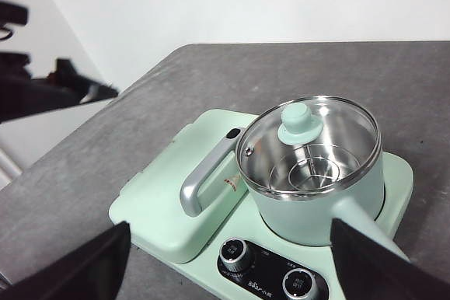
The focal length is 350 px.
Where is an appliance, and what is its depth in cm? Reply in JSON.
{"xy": [197, 208], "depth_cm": 43.1}
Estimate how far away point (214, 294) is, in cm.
40.6
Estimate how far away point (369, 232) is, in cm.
30.7
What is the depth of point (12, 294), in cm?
7.7
